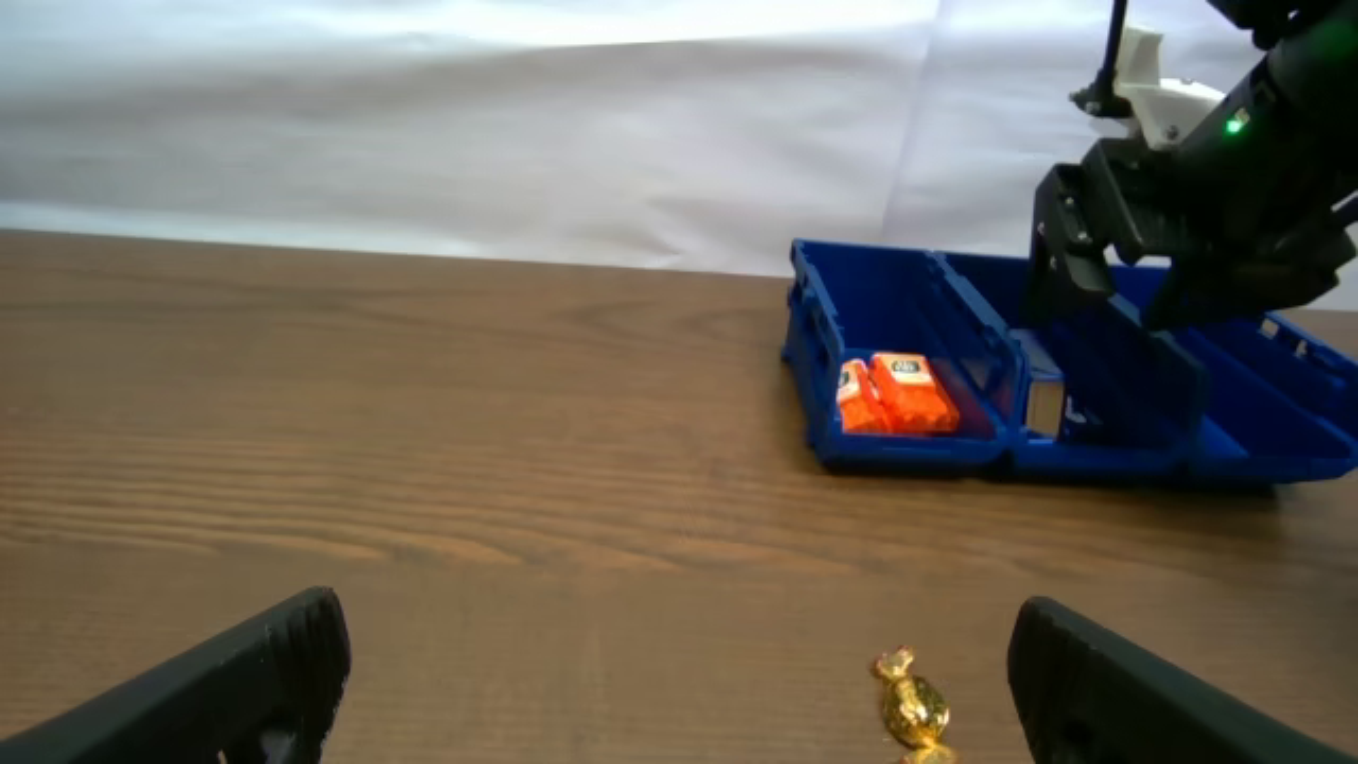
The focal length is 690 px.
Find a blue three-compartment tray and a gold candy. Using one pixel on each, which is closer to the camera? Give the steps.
Blue three-compartment tray: at (1223, 431), depth ≈ 43.6 cm
Gold candy: at (913, 701), depth ≈ 25.8 cm
Depths: 25.8 < 43.6
Closer: gold candy
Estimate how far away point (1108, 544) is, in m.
0.36
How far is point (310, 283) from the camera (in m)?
0.54
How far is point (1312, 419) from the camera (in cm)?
38.5
